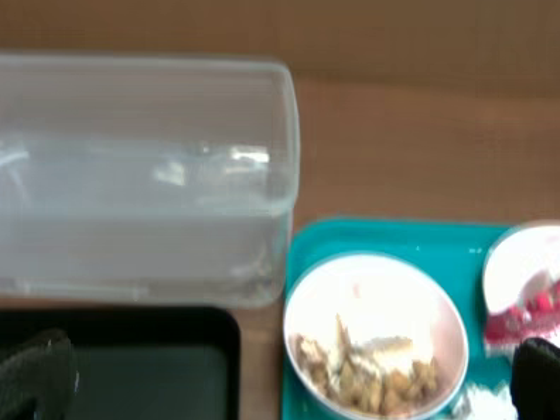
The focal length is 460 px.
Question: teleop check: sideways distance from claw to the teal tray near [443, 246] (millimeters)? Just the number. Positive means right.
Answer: +134

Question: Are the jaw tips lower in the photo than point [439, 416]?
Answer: no

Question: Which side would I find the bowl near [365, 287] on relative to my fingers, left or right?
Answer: right

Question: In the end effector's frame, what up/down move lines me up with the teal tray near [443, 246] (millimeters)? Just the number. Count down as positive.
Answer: +155

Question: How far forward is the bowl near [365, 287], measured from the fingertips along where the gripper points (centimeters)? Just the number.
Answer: 21.1

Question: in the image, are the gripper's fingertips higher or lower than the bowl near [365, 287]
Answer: lower

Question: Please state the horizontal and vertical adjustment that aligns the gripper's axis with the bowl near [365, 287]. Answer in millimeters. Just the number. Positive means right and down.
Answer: (+53, +146)

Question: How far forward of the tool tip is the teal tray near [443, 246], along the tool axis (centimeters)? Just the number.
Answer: 28.2

